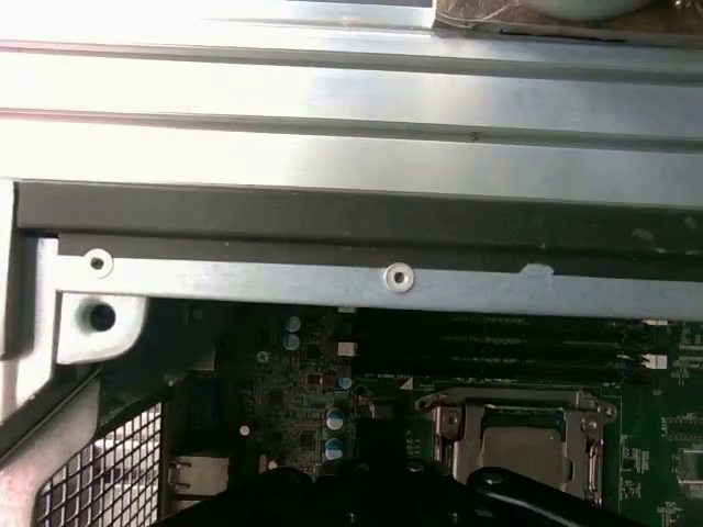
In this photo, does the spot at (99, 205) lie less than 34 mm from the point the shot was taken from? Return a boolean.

False

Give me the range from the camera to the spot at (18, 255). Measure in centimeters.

Roughly 7.3 cm.

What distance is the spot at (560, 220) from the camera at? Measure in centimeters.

Roughly 7.1 cm.

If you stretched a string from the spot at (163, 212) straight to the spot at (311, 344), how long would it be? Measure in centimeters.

Roughly 15.5 cm.

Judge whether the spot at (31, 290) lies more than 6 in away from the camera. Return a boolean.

False

